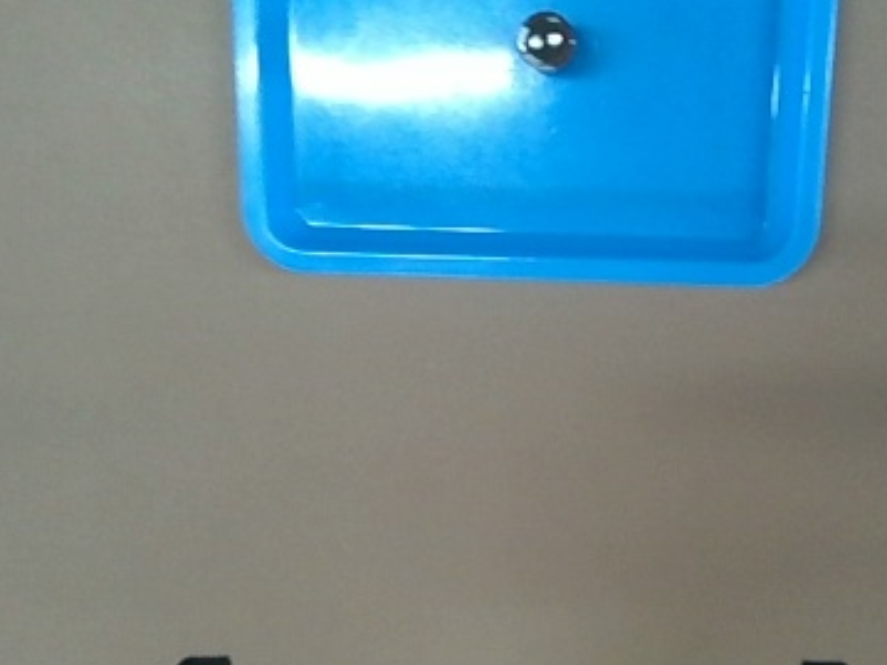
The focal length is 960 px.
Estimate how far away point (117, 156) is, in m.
0.576
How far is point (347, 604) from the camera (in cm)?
63.7
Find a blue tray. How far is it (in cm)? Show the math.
Location: (433, 129)
Opposite edges: (236, 22), (831, 38)
Size in pixels = √((831 − 236)² + (38 − 22)²) = 595 px
True size ≈ 33.2 cm
Distance from the camera = focal length × true size ÷ size in pixels = 960 × 33.2 ÷ 595 = 53.6 cm
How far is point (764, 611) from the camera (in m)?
0.631
